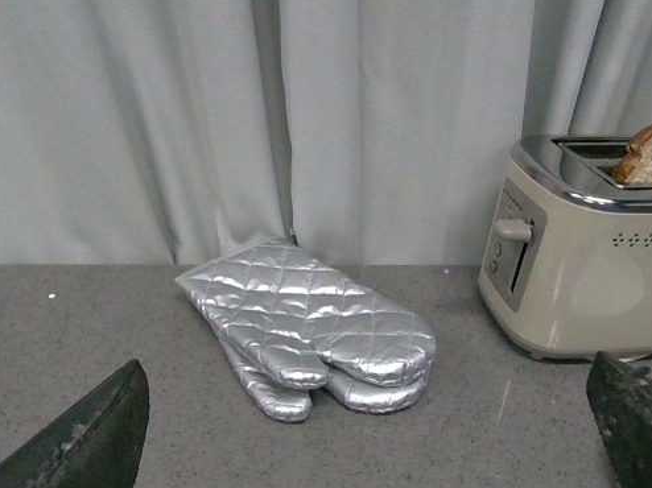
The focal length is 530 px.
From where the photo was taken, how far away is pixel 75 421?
0.249 feet

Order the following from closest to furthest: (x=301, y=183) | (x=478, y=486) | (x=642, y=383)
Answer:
(x=642, y=383) < (x=478, y=486) < (x=301, y=183)

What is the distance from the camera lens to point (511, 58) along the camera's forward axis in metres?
0.551

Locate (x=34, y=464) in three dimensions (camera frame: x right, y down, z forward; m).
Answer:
(-0.039, 0.029, 0.067)

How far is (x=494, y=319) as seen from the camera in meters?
0.589

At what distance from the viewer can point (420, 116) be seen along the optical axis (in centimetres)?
59.0

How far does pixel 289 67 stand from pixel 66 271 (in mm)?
374

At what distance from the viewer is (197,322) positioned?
56.9cm

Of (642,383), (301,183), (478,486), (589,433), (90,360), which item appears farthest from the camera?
(301,183)

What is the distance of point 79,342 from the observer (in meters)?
0.531

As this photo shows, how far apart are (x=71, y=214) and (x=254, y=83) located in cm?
27.6

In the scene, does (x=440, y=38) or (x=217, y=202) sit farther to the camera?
(x=217, y=202)

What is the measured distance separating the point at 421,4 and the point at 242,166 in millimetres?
251

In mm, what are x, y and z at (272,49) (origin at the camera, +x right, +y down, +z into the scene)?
(-56, -202, 559)

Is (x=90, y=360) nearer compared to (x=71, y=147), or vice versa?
(x=90, y=360)

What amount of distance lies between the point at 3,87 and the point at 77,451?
60.1cm

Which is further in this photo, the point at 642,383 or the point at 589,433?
the point at 589,433

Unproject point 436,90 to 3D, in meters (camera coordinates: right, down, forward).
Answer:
(0.117, -0.163, 0.575)

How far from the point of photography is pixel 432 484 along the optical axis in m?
0.400

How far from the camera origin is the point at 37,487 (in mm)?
63

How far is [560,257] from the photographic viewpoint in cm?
46.7

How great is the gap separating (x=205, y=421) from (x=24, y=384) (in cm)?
18.0

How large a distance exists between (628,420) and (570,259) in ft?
1.351
